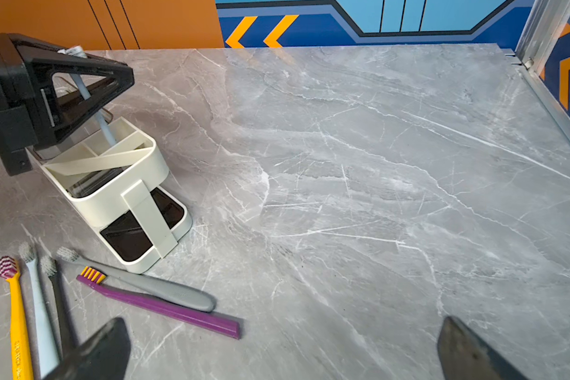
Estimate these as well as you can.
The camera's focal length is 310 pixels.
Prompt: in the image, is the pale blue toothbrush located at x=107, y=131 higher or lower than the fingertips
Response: Higher

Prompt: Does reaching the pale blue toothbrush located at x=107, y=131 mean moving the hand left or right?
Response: Left

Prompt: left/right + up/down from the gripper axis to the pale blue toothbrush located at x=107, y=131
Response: Left: 6.8in, down: 1.1in

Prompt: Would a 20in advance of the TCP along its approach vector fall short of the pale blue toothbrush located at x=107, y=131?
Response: Nope

